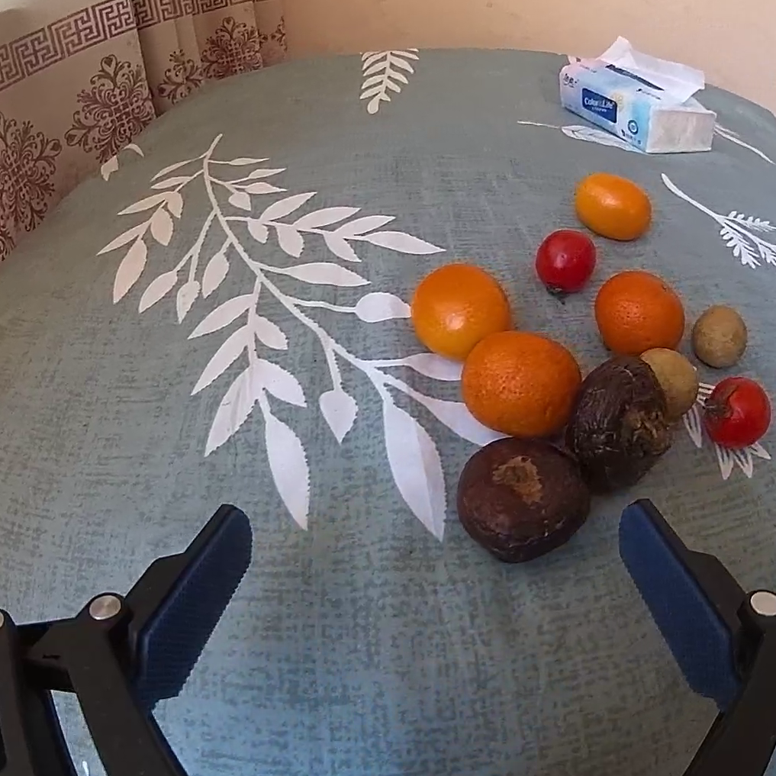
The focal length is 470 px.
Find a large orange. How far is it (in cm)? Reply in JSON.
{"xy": [517, 378], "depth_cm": 13.9}
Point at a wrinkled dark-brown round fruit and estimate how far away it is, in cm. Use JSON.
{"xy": [522, 495], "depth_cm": 12.5}
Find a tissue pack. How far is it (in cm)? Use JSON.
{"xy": [615, 99], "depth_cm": 32.4}
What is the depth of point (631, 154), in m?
0.32
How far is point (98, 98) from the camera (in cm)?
35.7
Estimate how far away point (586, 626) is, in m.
0.12
